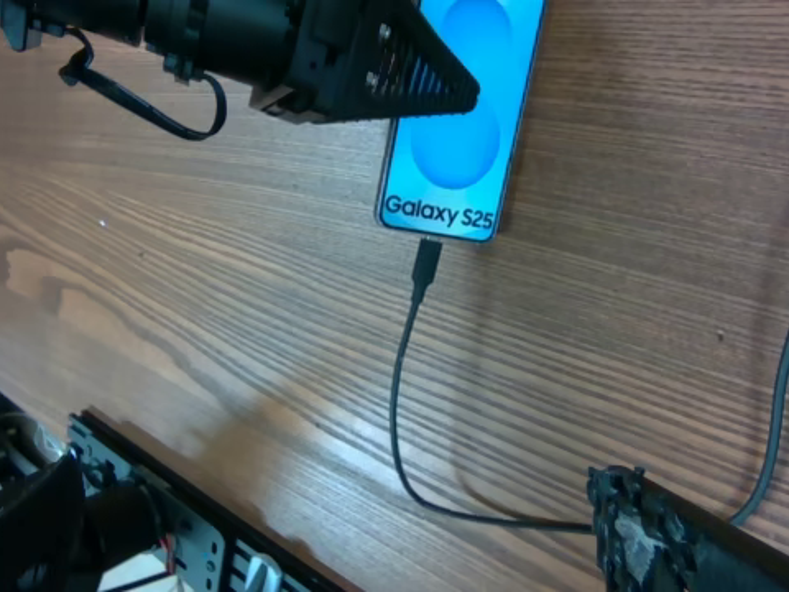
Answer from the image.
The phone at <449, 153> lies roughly 23.1 centimetres from the fingertips.
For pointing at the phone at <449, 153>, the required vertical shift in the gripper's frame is up.
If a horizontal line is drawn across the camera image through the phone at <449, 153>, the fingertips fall below it.
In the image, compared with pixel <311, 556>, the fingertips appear higher.
